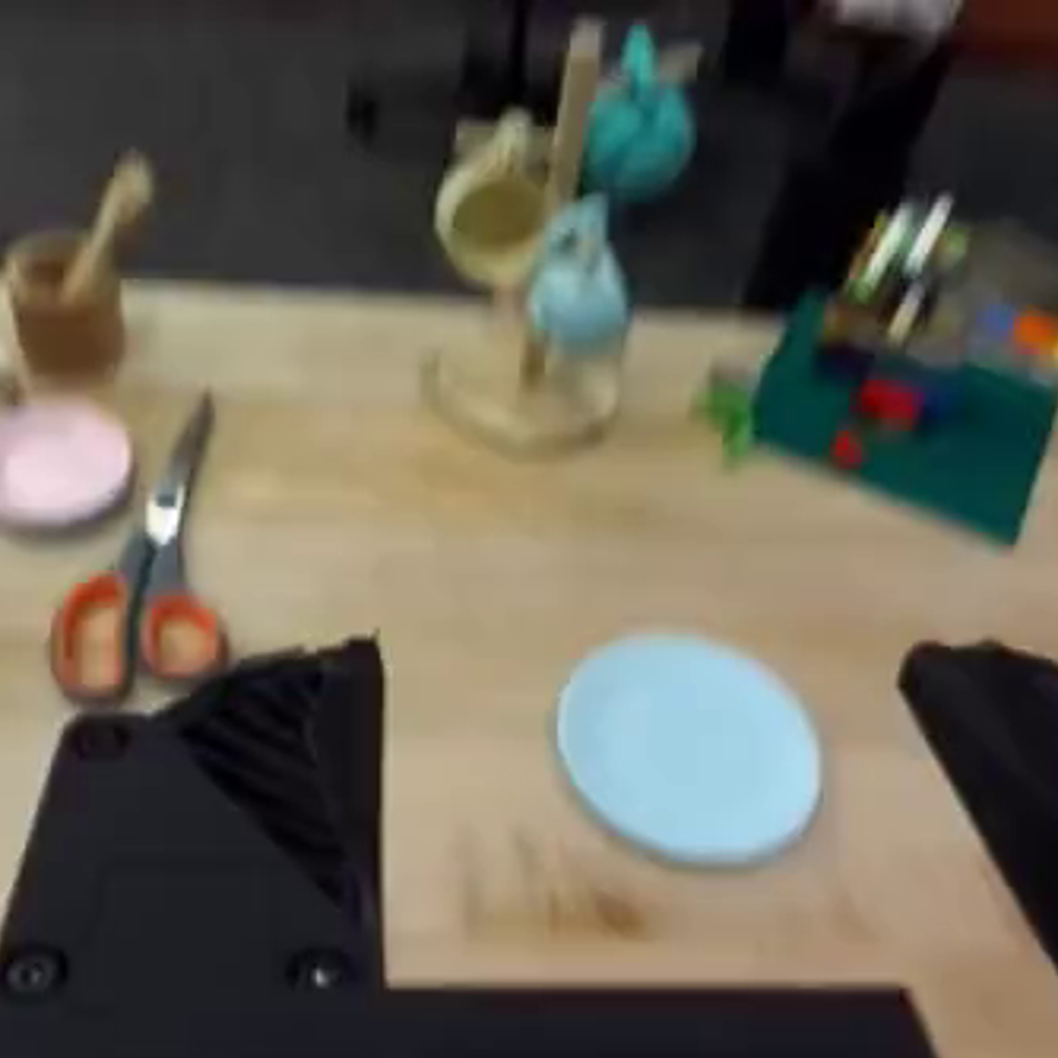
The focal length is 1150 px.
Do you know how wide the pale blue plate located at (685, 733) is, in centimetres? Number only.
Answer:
11.4
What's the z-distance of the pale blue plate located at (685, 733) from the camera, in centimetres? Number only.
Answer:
51.2
